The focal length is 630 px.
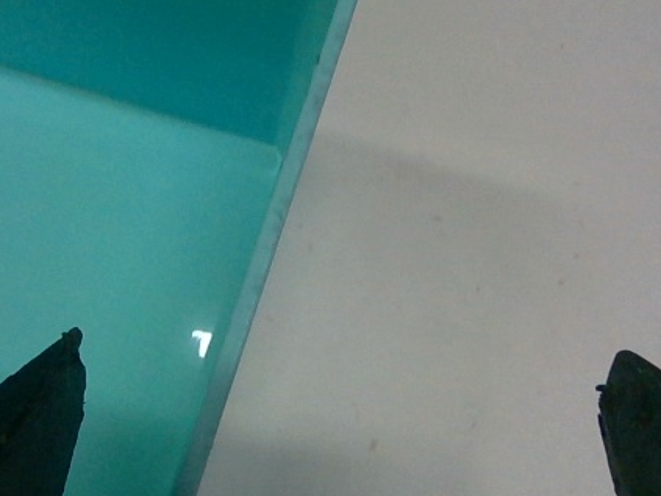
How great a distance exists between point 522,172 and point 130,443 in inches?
6.54

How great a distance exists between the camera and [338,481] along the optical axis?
19.8 centimetres

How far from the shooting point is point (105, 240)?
0.21m

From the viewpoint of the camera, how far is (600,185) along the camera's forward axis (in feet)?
0.79

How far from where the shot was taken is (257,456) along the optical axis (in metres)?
0.20

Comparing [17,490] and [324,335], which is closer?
[17,490]

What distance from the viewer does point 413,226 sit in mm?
225

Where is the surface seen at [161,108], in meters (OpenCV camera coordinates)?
(-0.060, -0.050, 0.218)

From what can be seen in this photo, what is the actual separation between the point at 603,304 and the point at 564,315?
0.01 meters

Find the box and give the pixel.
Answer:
(88,19)

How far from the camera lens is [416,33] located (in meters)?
0.25

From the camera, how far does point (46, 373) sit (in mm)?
86

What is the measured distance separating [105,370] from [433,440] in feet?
0.35

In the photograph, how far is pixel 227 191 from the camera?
220 mm

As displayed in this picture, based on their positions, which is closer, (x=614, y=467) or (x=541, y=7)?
(x=614, y=467)

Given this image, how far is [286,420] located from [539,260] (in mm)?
105

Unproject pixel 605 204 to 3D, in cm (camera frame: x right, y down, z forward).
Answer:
(10.1, -1.6, 23.7)

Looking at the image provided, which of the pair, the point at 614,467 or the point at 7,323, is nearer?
the point at 614,467
